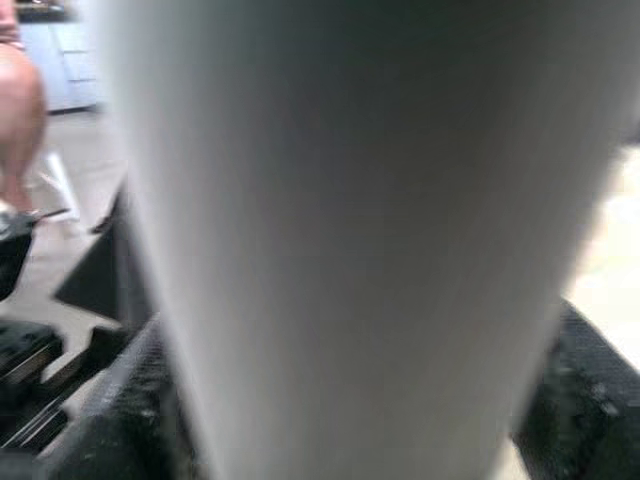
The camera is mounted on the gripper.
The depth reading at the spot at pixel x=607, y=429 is 57 mm.
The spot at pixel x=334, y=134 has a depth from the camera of 41 mm.
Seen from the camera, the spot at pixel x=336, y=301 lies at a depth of 50 mm.
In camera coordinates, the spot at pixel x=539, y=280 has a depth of 51 mm.
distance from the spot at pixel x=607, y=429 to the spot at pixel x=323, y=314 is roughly 44 mm
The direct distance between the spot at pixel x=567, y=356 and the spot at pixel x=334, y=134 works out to 50 mm.
